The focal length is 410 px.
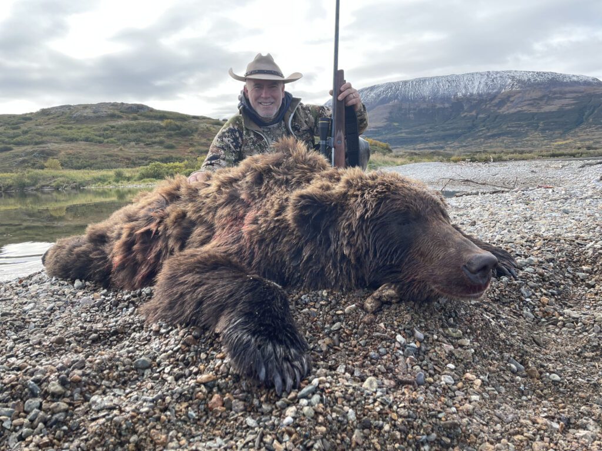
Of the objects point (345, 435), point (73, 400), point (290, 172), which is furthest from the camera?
point (290, 172)

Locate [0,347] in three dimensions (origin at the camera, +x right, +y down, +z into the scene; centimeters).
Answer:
(-197, 80, 270)

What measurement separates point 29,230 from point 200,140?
148 ft

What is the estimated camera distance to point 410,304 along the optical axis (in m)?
2.63

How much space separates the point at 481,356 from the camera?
7.64ft

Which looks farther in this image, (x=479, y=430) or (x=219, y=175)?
(x=219, y=175)

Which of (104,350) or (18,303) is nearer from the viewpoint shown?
(104,350)

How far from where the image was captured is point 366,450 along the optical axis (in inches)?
66.7

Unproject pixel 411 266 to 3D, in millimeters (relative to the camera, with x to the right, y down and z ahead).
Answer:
(710, 267, 2656)

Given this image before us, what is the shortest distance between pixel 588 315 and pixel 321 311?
1798mm

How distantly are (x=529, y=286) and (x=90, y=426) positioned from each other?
3.01m

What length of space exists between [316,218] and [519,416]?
1.58 meters

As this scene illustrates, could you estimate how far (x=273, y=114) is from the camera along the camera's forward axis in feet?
17.4

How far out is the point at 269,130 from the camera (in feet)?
17.7

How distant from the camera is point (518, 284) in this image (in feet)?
10.3

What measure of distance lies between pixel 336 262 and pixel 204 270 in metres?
0.89

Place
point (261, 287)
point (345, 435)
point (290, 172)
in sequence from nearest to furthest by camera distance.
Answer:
1. point (345, 435)
2. point (261, 287)
3. point (290, 172)

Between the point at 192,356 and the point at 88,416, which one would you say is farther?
the point at 192,356

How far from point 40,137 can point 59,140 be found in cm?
274

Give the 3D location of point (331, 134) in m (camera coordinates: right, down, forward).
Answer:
(0.36, -1.10, 4.96)

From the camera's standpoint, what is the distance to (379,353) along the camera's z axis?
7.32ft

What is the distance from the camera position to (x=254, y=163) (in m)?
3.30

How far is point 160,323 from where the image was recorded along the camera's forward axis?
2676 mm
